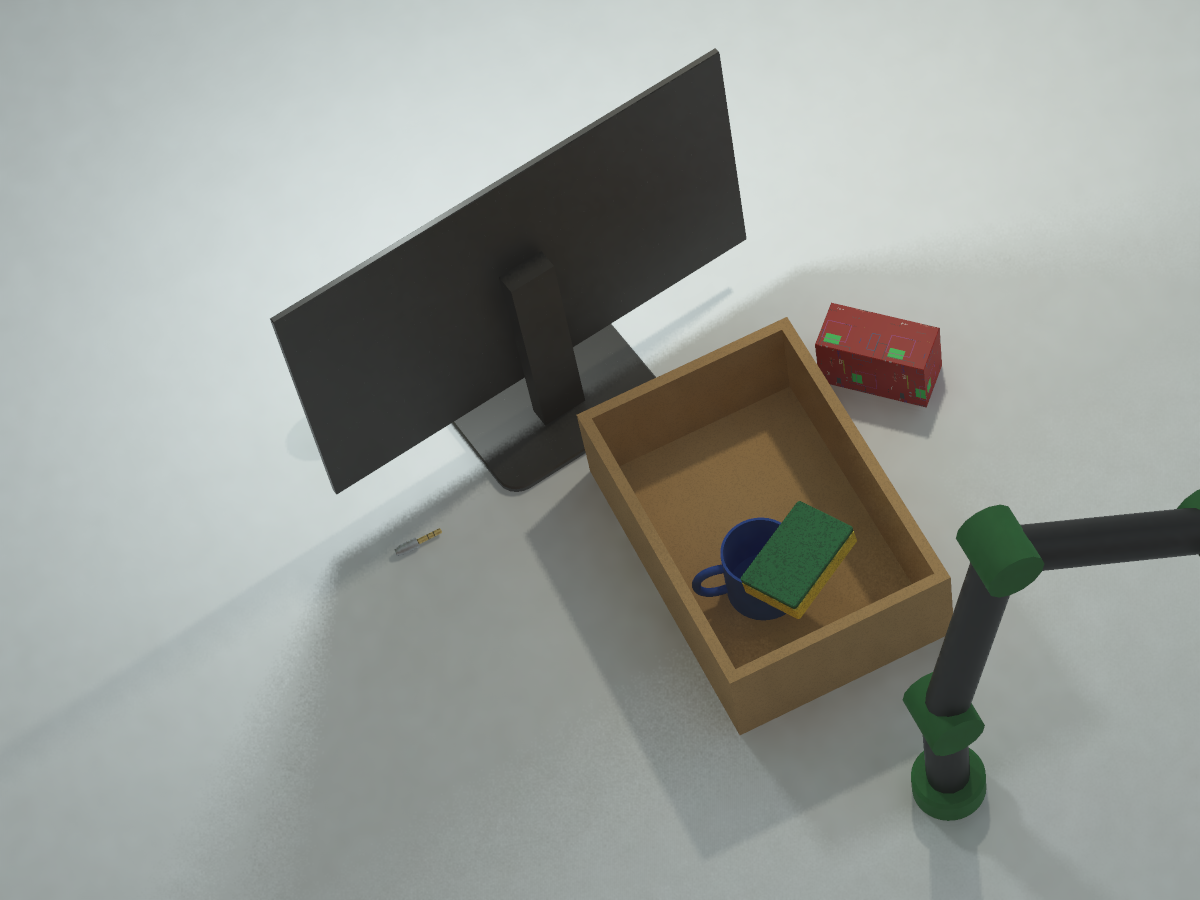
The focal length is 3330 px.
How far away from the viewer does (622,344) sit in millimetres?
3840

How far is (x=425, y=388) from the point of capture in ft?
11.979

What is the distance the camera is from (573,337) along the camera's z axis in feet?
12.301

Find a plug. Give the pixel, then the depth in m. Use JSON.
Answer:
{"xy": [415, 543], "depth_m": 3.732}

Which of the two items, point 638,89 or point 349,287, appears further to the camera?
point 638,89

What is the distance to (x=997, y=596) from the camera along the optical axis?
3.138 metres

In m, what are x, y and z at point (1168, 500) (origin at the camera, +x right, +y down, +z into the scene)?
(0.624, 0.055, 3.657)

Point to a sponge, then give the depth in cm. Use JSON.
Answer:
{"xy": [798, 559], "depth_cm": 354.2}

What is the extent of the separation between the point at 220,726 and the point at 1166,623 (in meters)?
1.033

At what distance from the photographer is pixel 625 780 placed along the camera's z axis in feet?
11.674

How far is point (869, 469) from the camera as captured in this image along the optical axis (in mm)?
3584

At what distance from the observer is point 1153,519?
3173 millimetres

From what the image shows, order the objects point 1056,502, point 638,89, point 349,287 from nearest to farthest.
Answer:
point 349,287
point 1056,502
point 638,89

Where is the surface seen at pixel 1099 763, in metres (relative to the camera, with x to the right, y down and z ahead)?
(0.525, 0.329, 3.502)

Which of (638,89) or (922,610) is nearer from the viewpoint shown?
(922,610)

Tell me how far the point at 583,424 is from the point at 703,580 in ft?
0.722

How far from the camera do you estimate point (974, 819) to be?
3485 mm

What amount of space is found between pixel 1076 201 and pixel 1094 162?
0.196 ft

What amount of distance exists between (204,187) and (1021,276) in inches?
39.18
